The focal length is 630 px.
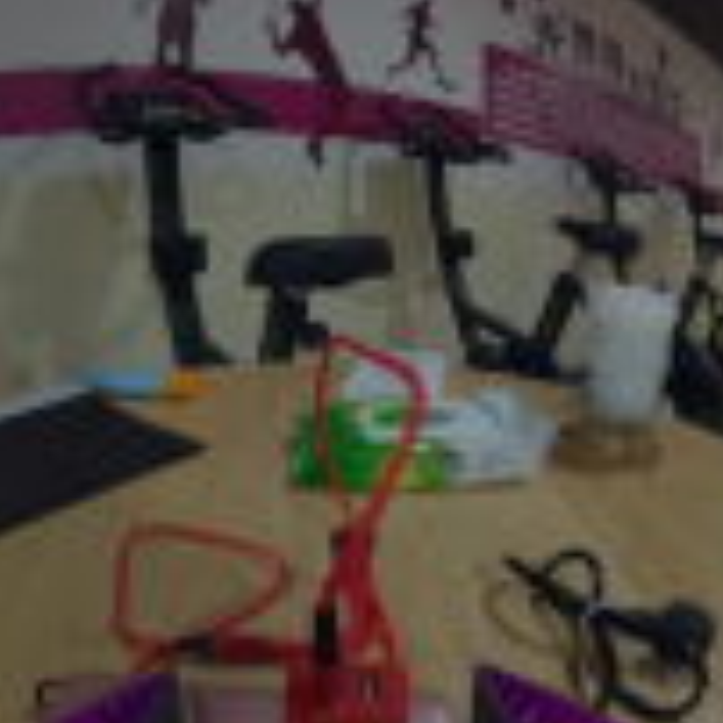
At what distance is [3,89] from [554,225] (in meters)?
1.80

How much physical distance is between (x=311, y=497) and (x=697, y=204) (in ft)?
14.20

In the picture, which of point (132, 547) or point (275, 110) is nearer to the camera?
point (132, 547)

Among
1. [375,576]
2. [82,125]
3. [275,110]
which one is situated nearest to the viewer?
[375,576]

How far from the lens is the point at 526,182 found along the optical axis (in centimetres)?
305.9

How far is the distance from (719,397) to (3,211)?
10.275 ft

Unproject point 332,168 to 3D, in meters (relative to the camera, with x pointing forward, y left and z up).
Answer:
(2.357, 0.104, 0.756)

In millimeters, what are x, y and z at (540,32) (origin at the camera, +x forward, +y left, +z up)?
(2932, -966, 1797)

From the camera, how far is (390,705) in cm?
16.4

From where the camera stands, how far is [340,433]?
0.50m

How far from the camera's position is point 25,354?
5.847ft

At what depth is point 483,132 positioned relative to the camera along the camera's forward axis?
2.81 metres

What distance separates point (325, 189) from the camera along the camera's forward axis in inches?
92.84

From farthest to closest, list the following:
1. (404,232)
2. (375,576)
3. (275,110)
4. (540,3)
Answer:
(540,3) → (404,232) → (275,110) → (375,576)

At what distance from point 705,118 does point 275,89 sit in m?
4.04

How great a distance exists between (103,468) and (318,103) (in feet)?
6.79

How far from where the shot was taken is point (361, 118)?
2382 millimetres

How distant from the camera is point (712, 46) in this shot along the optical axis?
4036mm

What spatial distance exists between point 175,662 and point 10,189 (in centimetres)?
181.5

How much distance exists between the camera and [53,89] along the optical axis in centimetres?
165.5

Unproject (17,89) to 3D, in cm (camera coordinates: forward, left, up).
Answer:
(158.0, 102.8, 87.7)

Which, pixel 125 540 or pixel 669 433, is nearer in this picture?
pixel 125 540

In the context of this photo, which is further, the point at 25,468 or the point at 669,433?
the point at 669,433
